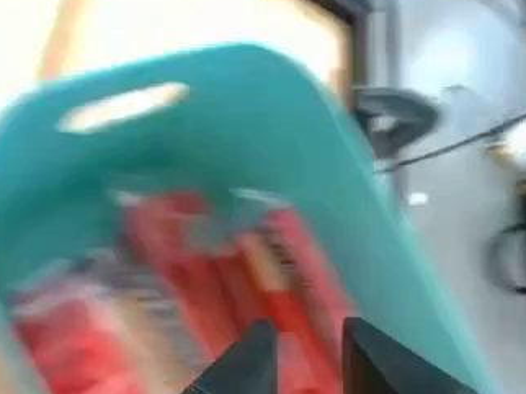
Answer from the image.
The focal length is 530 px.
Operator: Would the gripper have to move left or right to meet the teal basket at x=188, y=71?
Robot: Left
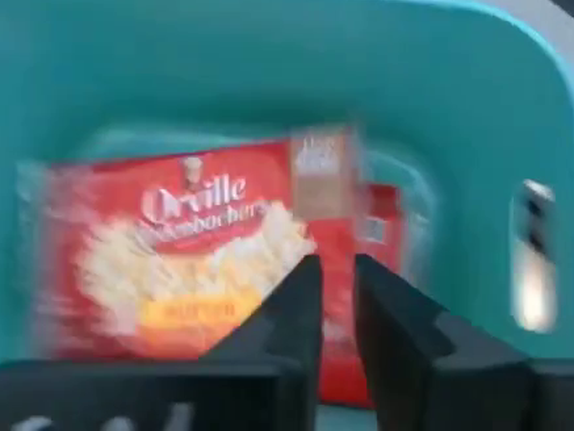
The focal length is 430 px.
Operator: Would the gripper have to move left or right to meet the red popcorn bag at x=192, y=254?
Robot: Left
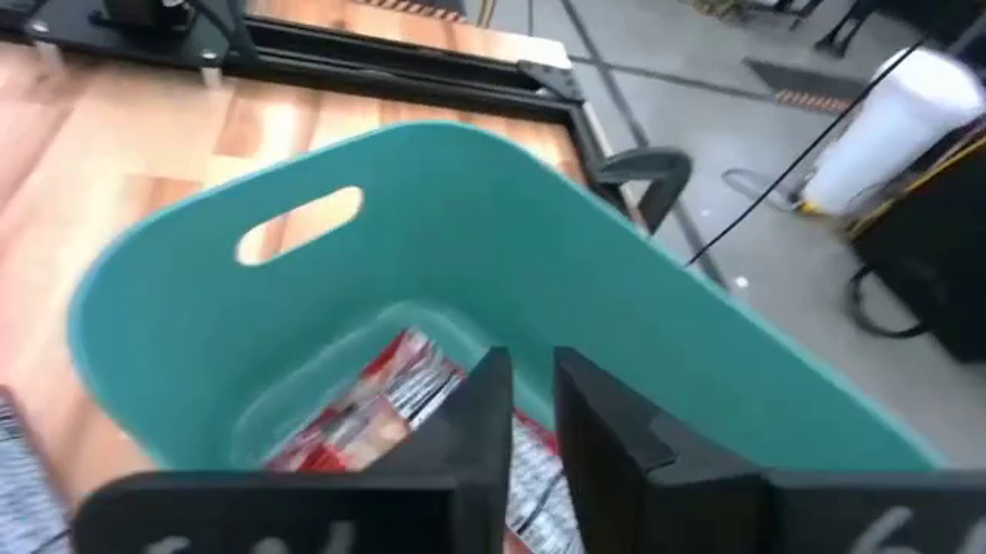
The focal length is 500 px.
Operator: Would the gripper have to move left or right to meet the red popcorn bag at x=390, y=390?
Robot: Left
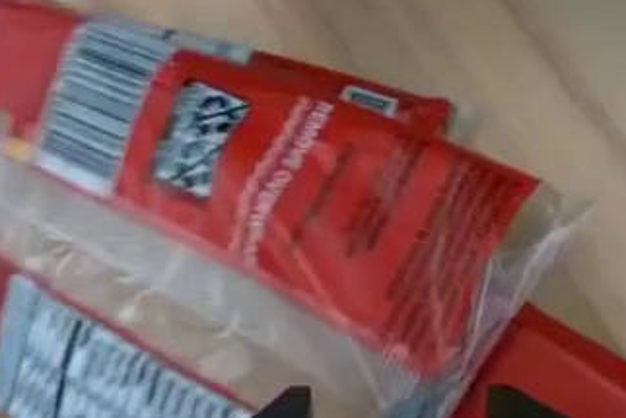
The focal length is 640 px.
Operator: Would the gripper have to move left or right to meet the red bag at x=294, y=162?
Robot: Left
